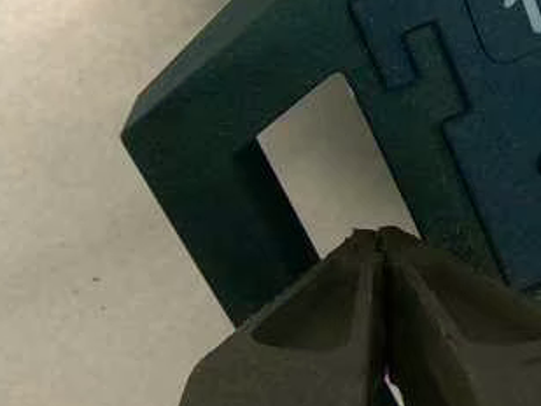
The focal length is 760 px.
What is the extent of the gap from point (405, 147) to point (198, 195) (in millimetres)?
37

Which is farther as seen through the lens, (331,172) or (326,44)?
(331,172)

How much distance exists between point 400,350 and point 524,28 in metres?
0.055

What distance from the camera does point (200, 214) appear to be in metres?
0.136

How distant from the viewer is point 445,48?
0.118 meters

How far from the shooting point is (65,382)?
0.824ft

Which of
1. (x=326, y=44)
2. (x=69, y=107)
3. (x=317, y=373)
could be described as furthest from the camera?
(x=69, y=107)

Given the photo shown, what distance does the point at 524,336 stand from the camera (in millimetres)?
89

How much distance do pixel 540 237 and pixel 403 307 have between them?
0.035 m

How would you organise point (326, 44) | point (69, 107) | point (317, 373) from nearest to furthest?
point (317, 373) < point (326, 44) < point (69, 107)

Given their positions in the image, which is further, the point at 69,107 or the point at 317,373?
the point at 69,107

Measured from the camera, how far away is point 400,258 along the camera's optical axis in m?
0.118

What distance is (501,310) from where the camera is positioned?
0.096 meters

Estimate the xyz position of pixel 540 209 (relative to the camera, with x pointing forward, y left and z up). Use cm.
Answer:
(13.1, -4.8, -0.1)

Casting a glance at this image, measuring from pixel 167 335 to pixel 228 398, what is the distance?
0.553ft

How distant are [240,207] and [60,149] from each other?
100mm

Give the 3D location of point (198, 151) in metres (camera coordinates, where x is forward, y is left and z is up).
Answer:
(0.130, 0.012, 0.009)

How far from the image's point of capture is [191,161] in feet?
0.430

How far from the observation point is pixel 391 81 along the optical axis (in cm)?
12.0

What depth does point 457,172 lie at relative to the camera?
12.8 centimetres

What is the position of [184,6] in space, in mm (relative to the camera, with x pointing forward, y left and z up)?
(202, 23, 53)
